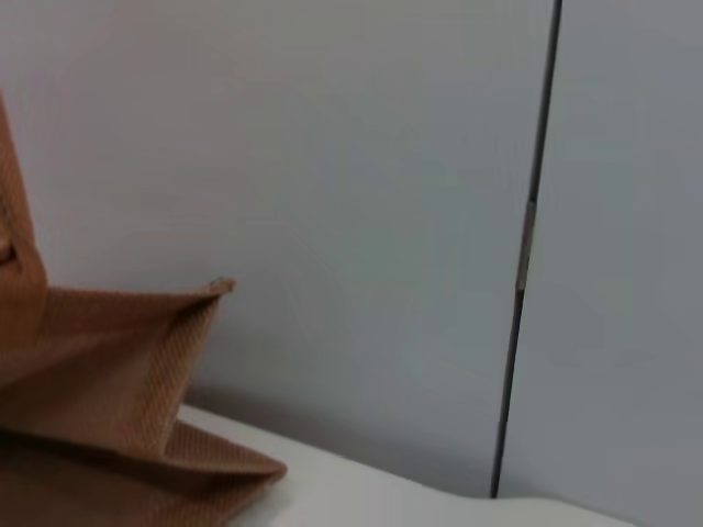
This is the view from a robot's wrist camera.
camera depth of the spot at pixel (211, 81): 39.4 centimeters
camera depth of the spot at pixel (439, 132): 33.5 centimeters
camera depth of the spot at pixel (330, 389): 41.3 centimeters
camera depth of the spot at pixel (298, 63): 36.3 centimeters
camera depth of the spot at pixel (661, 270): 30.5 centimeters
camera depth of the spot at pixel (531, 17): 30.1 centimeters
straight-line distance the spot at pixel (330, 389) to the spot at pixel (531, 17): 23.9 centimeters
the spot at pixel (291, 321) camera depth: 41.3 centimeters
